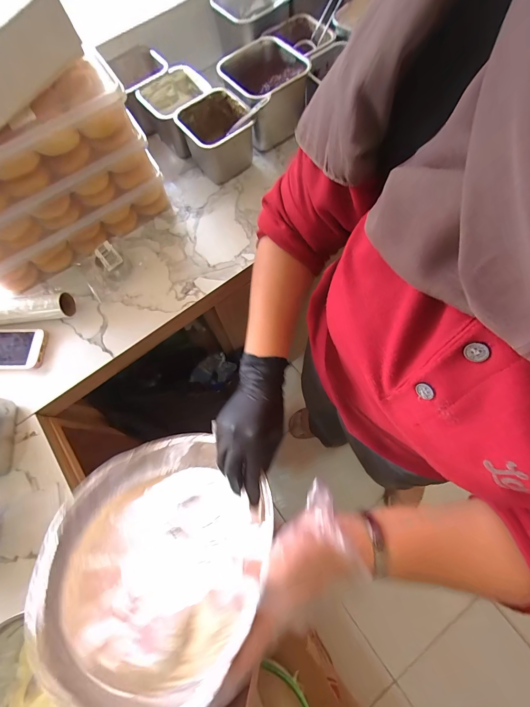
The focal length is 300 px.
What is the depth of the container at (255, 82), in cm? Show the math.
Endpoints: (246, 44), (292, 136)
True span: about 19.4 cm
Span in pixels = sqrt((292 - 246)^2 + (136 - 44)^2) = 103 px
Depth = focal length * true span / span in pixels = 300 * 19.4 / 103 = 56.5 cm
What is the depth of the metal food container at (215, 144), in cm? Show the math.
Endpoints: (197, 99), (243, 172)
True span: about 16.4 cm
Span in pixels = sqrt((243 - 197)^2 + (172 - 99)^2) = 86 px
Depth = focal length * true span / span in pixels = 300 * 16.4 / 86 = 57.2 cm
